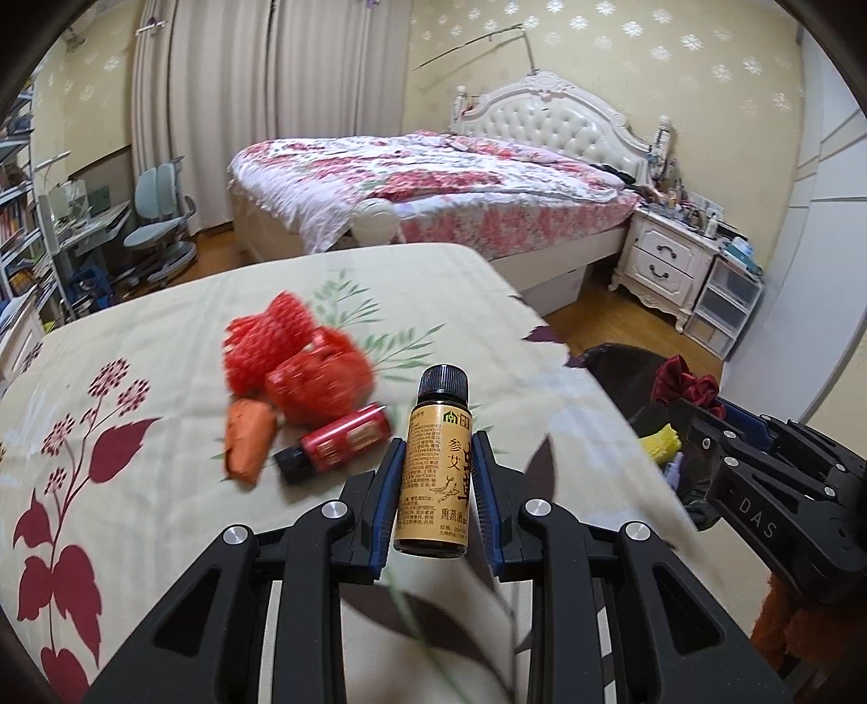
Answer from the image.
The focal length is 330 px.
1. If the orange wrapper stays put, which way does the small yellow-labelled bottle at (435,476) go to reach it, right or left?
left
2. I need to know whether the small yellow-labelled bottle at (435,476) is too wide for fingers that open to 1 cm. Is it? Return a boolean.
true
3. If the orange wrapper at (248,444) had to go to where the red bottle at (335,442) is, what would the move be in the camera's left/right, up/down and forward/back directions?
5.5 cm to the right, 0.5 cm up, 0.2 cm forward
4. Does the small yellow-labelled bottle at (435,476) have to move farther from or closer to the camera to get to the red bottle at (335,442)?
farther
